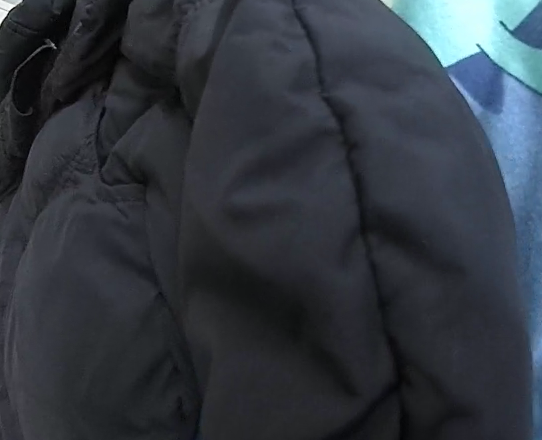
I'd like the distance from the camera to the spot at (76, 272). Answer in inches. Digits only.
5.7
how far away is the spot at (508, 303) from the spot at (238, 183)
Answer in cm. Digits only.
5.7
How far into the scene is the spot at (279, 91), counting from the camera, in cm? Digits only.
8.5
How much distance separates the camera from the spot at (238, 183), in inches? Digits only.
3.3
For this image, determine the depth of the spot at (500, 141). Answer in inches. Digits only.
3.7
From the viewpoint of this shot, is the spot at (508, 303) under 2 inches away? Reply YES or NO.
NO
